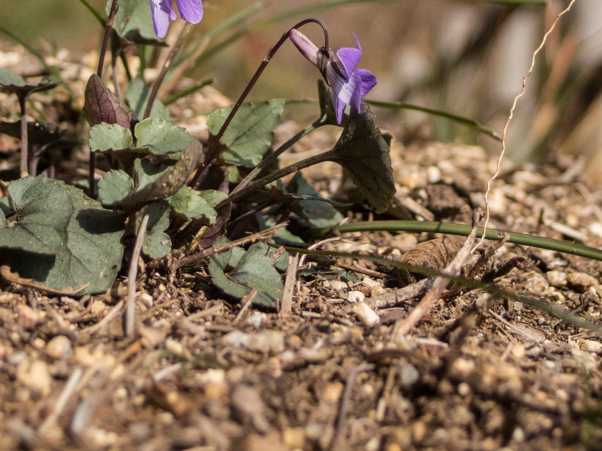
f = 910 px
Operator: To pick up the curved dark flower stem at (243, 96), how wide is it across? Report lengths in centimeters.
Robot: 0.1
Operator: Guess how far the pointed green leaf at (48, 235) is from the lens. Report lengths in centimeters.
Robot: 14.9
Operator: Where along the depth axis is the curved dark flower stem at (243, 96), counting from the camera? Report lengths in centimeters.
Robot: 15.2
Operator: How far does the blade of green grass at (555, 246) lie from the point of view of this shot? Report lengths in centimeters.
Robot: 15.3
